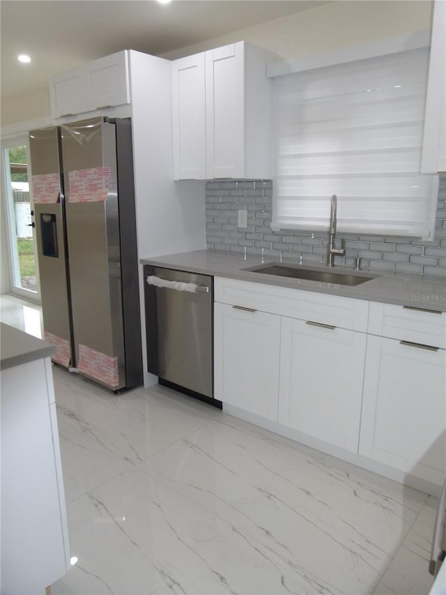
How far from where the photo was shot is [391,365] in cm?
204

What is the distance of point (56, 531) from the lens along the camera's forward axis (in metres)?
1.51

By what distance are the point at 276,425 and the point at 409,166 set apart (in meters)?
1.65

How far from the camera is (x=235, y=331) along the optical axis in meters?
2.63

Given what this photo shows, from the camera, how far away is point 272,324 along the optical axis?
244 cm

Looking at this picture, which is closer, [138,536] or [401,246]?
[138,536]

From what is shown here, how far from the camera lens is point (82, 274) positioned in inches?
122

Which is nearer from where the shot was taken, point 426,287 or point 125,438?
point 426,287

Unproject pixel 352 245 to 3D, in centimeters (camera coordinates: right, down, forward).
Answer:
(81, -33, 273)

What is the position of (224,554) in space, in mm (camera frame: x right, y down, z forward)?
(7, 1025, 1749)

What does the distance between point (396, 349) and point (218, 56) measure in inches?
80.0

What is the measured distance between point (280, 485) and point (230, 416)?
72 centimetres

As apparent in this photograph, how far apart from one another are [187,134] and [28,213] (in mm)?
3382

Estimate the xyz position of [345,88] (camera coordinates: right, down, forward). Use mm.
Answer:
(723, -1230, 2582)

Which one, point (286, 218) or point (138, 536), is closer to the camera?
point (138, 536)

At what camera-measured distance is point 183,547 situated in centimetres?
179

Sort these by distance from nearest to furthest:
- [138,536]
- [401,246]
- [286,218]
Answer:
[138,536], [401,246], [286,218]

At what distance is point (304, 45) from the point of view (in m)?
2.75

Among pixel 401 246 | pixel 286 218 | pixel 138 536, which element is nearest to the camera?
pixel 138 536

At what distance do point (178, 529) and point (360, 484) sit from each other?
919mm

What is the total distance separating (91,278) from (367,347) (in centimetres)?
189

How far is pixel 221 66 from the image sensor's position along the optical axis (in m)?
2.71

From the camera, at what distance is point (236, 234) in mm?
3326
